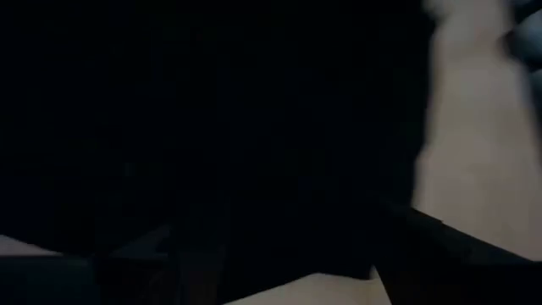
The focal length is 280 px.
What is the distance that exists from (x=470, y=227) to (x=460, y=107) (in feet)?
0.344

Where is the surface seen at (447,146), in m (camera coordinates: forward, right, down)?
(0.228, 0.146, -0.007)

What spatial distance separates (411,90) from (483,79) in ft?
0.296

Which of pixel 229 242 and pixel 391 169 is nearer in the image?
pixel 229 242

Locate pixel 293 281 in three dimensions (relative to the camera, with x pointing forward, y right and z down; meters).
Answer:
(0.167, 0.012, 0.078)

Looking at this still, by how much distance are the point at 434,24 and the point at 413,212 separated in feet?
0.822

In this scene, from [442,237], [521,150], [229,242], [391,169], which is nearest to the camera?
[442,237]

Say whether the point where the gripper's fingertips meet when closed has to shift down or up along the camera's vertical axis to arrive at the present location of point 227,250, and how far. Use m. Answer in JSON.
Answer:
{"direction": "down", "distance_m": 0.037}

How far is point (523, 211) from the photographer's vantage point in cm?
23.4

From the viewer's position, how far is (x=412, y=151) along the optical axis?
21.7 cm

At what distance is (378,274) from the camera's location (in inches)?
3.59

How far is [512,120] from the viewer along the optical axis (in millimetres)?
258

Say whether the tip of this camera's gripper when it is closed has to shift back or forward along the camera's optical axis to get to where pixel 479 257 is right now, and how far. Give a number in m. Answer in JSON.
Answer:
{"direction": "back", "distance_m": 0.052}

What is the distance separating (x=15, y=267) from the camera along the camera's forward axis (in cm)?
3.5

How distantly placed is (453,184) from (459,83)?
98mm

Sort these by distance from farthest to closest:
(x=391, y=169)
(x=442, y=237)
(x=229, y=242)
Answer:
(x=391, y=169) > (x=229, y=242) > (x=442, y=237)

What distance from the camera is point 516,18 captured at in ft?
0.977

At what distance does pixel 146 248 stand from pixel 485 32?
36.0cm

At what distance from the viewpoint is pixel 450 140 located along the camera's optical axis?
9.07 inches

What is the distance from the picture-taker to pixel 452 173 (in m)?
0.222

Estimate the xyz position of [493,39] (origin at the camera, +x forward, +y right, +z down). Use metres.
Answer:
(0.279, 0.226, -0.119)

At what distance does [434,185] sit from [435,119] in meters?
0.058

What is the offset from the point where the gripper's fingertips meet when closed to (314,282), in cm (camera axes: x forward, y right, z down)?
(6.1, 1.6, 6.1)

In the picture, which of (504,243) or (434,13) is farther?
(434,13)

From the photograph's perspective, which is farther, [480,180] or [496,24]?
[496,24]

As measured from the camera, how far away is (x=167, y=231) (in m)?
0.069

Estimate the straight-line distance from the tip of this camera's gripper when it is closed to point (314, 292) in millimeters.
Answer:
91
